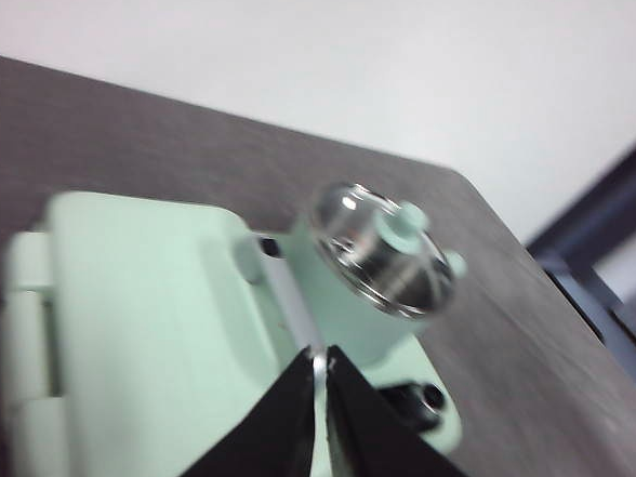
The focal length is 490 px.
<question>What is the depth value of the surface at column 515, row 326 (mm)? A rough figure will do. Answer in a sentence.</question>
<answer>The z-distance from the camera to the surface at column 515, row 326 is 776 mm.</answer>
<question>I need the actual distance from the surface at column 392, row 264 to the surface at column 516, row 281, not the on-screen one. Give it in mm. A rough figure will do. Answer in a sentence.</question>
<answer>A string stretched from the surface at column 392, row 264 to the surface at column 516, row 281 would measure 548 mm.</answer>
<question>The surface at column 253, row 323 — depth (mm)? A rough figure will do. Answer in a sentence.</question>
<answer>The surface at column 253, row 323 has a depth from the camera of 374 mm.</answer>
<question>Judging from the image, how far is the surface at column 114, row 10 from the surface at column 393, row 179 (mm)? A rough figure will do. Answer in a sentence.</question>
<answer>The estimated distance from the surface at column 393, row 179 to the surface at column 114, row 10 is 536 mm.</answer>
<question>I'd like the distance from the camera to the surface at column 392, row 264. Give it in mm. A rough figure will do. Answer in a sentence.</question>
<answer>The surface at column 392, row 264 appears at a camera distance of 435 mm.</answer>
<question>What distance is the surface at column 114, row 10 from the camera at (mm)? A rough figure will do. Answer in a sentence.</question>
<answer>The distance from the camera to the surface at column 114, row 10 is 595 mm.</answer>
